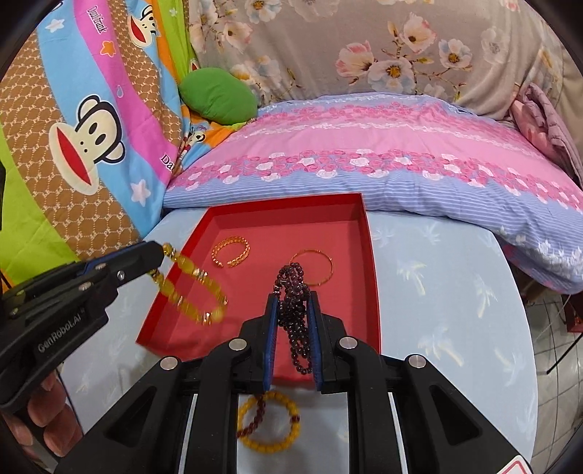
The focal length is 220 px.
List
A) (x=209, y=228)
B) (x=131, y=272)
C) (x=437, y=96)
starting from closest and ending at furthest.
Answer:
(x=131, y=272) < (x=209, y=228) < (x=437, y=96)

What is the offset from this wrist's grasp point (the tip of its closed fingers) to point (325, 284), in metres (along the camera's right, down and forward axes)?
(0.037, 0.009, 0.129)

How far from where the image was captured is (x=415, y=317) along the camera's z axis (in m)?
0.202

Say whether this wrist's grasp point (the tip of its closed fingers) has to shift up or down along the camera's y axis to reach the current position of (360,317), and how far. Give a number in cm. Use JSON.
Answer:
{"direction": "down", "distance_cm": 3.8}

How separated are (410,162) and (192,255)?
1.361 feet

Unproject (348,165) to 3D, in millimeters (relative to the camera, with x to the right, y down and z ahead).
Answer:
(105, -148, 395)

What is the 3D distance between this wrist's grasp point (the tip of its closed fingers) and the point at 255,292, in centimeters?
15.0

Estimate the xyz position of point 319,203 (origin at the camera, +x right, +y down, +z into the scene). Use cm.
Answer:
(3.8, -5.9, 31.7)

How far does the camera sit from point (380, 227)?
30.7 cm

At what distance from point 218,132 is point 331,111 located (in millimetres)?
416

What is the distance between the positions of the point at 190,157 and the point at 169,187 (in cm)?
13.4

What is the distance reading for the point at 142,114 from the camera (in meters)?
0.421

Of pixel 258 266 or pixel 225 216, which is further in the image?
pixel 225 216

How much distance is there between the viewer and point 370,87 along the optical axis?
80.1cm

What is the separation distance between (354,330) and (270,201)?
0.211 meters

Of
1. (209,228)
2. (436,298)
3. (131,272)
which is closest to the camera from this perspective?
(131,272)

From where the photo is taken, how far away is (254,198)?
1.288ft

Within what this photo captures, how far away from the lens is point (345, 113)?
685mm

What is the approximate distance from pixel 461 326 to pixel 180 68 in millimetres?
1100

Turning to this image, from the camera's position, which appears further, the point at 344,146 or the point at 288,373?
the point at 344,146

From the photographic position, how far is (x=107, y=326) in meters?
0.261

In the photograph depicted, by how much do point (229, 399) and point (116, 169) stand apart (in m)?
0.497

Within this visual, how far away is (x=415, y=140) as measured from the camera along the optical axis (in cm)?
44.9

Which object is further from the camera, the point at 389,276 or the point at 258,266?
the point at 258,266

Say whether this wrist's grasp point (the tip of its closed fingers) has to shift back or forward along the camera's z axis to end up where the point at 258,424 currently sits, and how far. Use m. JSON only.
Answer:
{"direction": "forward", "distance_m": 0.027}

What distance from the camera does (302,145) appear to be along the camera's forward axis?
0.507 meters

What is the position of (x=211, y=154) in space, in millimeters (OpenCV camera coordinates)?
(-245, -274, 610)
